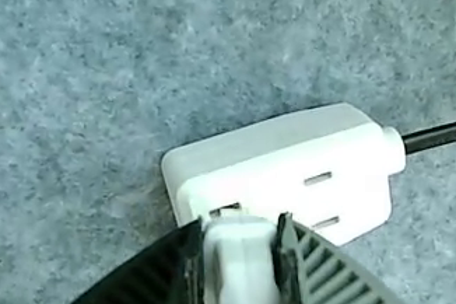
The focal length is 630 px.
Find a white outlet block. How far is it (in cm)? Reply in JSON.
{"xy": [288, 168], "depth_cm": 13.7}
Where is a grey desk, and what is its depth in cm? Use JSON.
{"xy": [17, 27], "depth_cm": 12.9}
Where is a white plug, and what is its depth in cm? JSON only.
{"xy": [246, 300], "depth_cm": 11.2}
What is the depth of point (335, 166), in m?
0.142
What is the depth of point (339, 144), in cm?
14.2
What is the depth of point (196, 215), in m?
0.133
